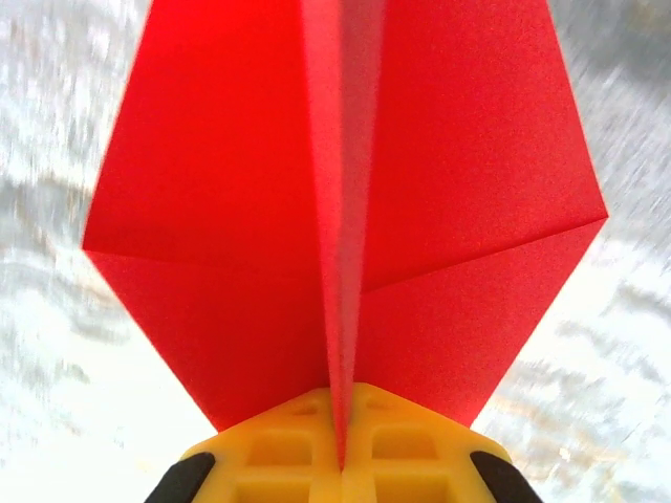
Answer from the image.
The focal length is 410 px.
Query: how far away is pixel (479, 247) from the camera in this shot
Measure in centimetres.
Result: 9.6 centimetres
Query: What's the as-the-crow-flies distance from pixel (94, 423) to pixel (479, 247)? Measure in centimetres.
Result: 18.2 centimetres
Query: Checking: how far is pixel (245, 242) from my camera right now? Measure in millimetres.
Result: 85 millimetres
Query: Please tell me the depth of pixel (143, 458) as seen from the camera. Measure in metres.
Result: 0.179 metres
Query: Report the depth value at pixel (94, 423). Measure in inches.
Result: 7.1 inches
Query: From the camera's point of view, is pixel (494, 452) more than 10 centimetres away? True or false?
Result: False
